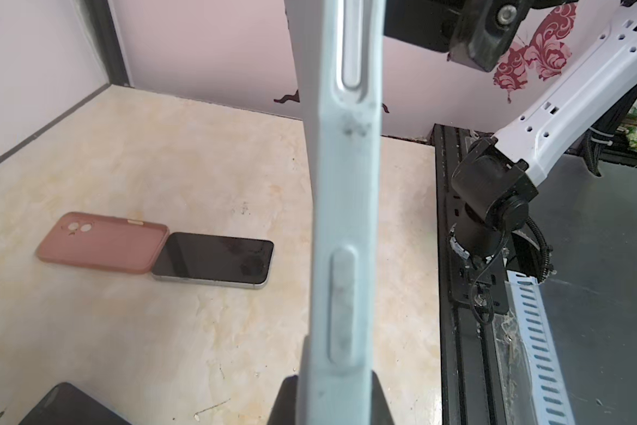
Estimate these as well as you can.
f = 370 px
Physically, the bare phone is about 5.8 inches in length.
